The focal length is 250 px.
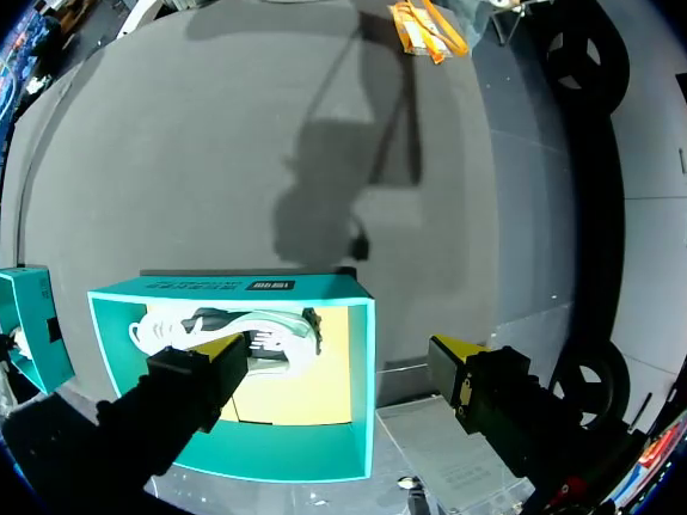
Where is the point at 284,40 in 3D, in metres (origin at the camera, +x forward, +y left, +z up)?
(0.324, 0.109, 0.394)

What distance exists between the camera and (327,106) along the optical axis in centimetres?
35.0

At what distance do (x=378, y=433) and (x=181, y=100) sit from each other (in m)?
0.692

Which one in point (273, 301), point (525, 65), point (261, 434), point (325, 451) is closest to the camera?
point (273, 301)

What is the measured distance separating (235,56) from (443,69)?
39.5 cm

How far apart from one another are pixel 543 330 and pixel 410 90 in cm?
191.0

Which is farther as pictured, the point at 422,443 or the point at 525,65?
the point at 525,65

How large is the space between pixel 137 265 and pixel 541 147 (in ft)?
6.918

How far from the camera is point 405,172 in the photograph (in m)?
0.375

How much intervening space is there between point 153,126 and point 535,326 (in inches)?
84.63

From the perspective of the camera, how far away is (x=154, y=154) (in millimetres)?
323

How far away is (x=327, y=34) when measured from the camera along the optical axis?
33.1 cm

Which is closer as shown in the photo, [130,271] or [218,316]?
[218,316]

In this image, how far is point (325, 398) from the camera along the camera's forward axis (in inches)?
15.36

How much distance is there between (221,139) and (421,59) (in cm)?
39.2

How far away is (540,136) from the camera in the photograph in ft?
4.011

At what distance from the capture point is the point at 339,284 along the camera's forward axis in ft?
0.985

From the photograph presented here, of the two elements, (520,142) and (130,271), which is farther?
(520,142)

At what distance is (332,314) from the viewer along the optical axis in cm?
38.0

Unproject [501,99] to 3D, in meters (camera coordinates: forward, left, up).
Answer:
(1.166, -1.027, 1.014)

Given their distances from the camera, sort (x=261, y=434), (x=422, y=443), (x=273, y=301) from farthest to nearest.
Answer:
(x=261, y=434) → (x=422, y=443) → (x=273, y=301)

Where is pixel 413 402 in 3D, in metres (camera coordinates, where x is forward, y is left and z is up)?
(0.416, -0.134, -0.280)

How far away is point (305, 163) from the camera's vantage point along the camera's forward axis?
357mm
